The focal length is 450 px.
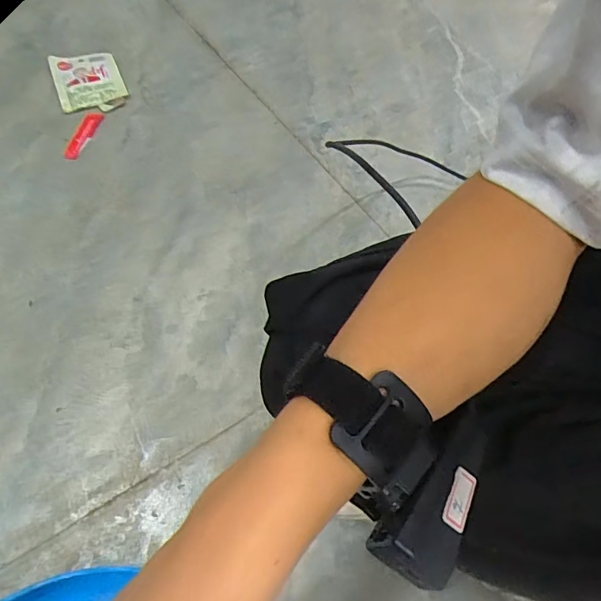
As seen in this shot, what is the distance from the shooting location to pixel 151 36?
0.706 m

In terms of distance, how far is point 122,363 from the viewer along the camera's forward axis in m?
0.432

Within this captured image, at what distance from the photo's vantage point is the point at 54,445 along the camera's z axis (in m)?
0.392

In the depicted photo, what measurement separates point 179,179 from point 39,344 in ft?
0.809

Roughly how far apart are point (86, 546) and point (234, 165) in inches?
17.06

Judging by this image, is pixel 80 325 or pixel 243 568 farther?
pixel 80 325

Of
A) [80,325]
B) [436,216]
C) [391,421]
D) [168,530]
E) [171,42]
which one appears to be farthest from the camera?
[171,42]

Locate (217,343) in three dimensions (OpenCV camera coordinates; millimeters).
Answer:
(-81, 42, 446)

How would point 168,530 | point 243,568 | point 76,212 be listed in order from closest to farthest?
point 243,568, point 168,530, point 76,212

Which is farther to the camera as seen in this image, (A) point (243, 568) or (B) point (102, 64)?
(B) point (102, 64)

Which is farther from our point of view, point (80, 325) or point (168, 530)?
point (80, 325)

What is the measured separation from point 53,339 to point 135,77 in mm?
437

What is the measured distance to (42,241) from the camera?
1.650ft

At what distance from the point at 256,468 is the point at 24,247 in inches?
17.93

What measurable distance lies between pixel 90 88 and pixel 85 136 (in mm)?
98

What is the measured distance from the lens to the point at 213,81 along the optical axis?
25.71 inches

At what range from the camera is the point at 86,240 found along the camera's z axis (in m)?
0.505

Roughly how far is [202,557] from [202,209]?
435 mm

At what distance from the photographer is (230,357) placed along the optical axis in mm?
439

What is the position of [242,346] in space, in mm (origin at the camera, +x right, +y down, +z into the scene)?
(-57, 45, 445)

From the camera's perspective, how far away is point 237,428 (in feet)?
1.330

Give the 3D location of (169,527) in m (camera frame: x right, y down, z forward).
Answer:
(-0.104, 0.180, 0.358)

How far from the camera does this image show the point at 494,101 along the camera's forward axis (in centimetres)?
66.4
